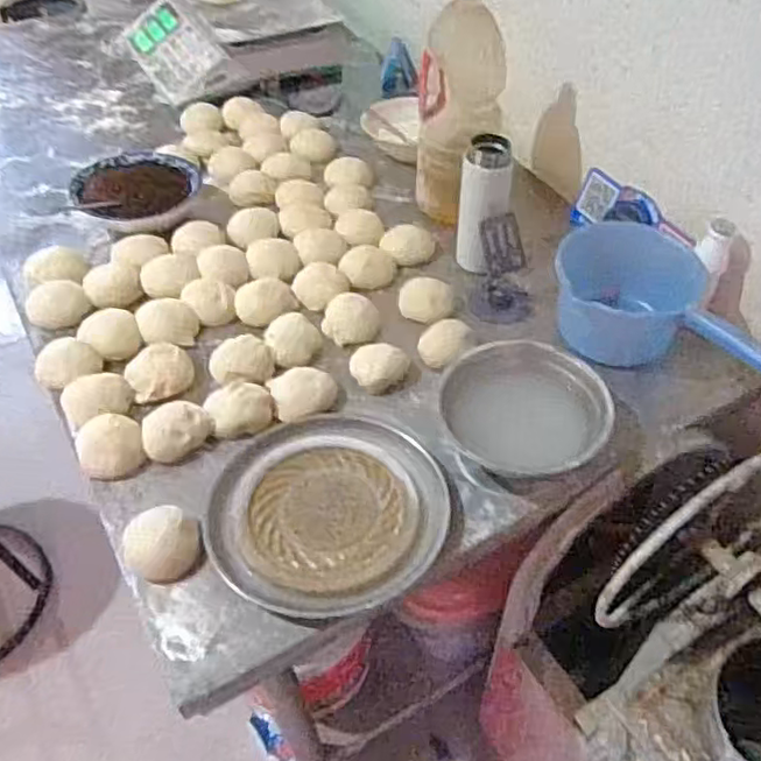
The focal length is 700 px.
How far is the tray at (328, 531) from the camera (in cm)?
72.3
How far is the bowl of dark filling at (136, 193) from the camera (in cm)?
101.9
